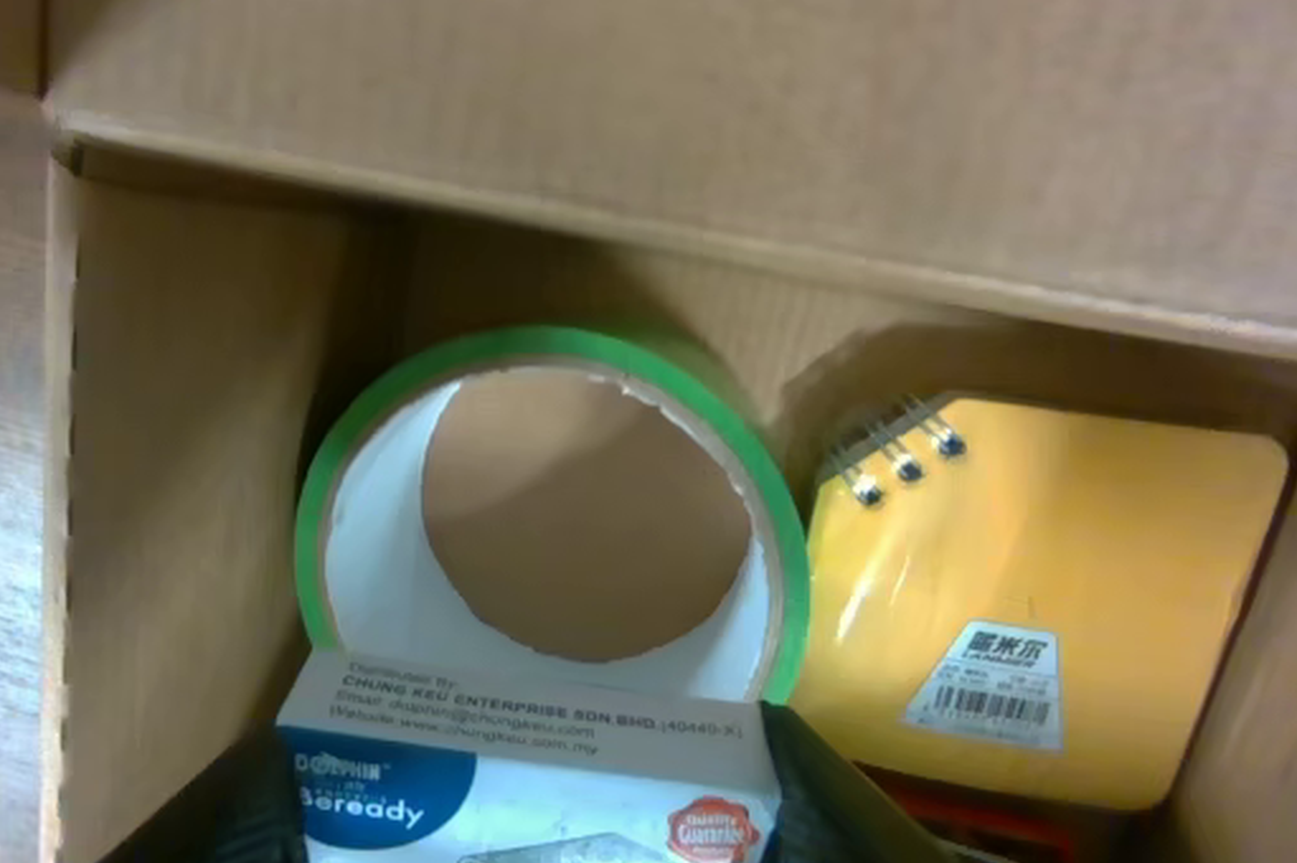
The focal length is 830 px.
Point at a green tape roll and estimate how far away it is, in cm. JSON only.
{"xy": [379, 605], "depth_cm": 16.4}
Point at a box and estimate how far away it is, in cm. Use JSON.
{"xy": [453, 760], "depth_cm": 8.2}
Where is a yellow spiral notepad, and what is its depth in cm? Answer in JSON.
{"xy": [1029, 574], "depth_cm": 15.7}
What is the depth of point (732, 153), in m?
0.072
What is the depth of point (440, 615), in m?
0.182
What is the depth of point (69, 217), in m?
0.086
